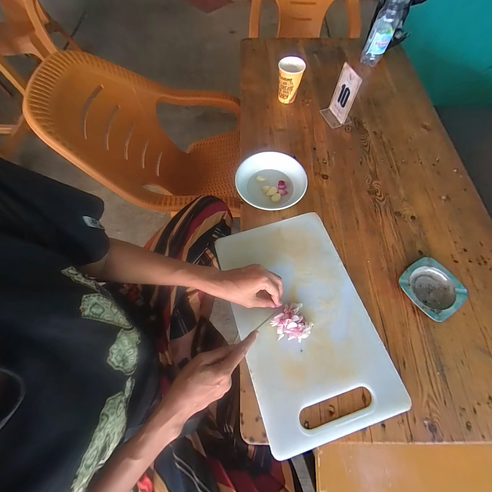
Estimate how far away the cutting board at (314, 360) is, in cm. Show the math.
Edges: (261, 226), (343, 437)
Actual size ≈ 44.2 cm
Size in the image = √((343 - 261)² + (437 - 226)²) = 226 px
Focal length ≈ 210 px
Depth = focal length × actual size / size in the image = 210 × 44.2 / 226 = 41.1 cm
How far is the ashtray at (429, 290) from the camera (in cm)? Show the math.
Edges: (409, 265), (455, 312)
Actual size ≈ 13.3 cm
Size in the image = √((455 - 409)² + (312 - 265)²) = 66 px
Depth = focal length × actual size / size in the image = 210 × 13.3 / 66 = 42.3 cm
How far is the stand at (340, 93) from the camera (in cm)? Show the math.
Edges: (356, 73), (330, 126)
Actual size ≈ 16.1 cm
Size in the image = √((356 - 330)² + (126 - 73)²) = 59 px
Depth = focal length × actual size / size in the image = 210 × 16.1 / 59 = 57.3 cm
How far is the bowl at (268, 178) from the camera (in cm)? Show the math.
Edges: (234, 180), (307, 180)
Actual size ≈ 17.3 cm
Size in the image = 307 - 234 = 73 px
Depth = focal length × actual size / size in the image = 210 × 17.3 / 73 = 49.8 cm
